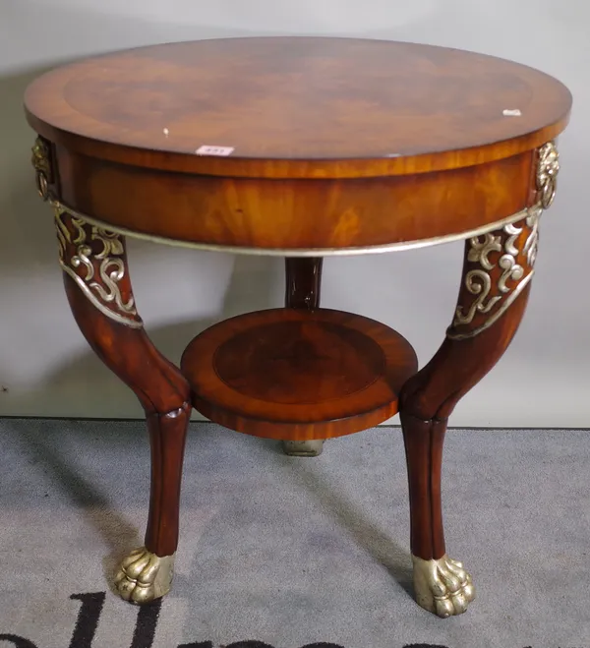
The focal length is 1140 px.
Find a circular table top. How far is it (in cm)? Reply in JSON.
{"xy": [297, 108], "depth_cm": 145.7}
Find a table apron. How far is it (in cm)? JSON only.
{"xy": [294, 205], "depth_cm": 132.6}
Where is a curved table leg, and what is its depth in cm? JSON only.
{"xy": [447, 384], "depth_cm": 160.3}
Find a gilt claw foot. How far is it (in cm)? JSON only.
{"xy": [442, 586], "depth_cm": 174.7}
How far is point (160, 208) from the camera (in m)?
1.36
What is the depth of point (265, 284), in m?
2.14
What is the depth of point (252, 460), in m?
2.13
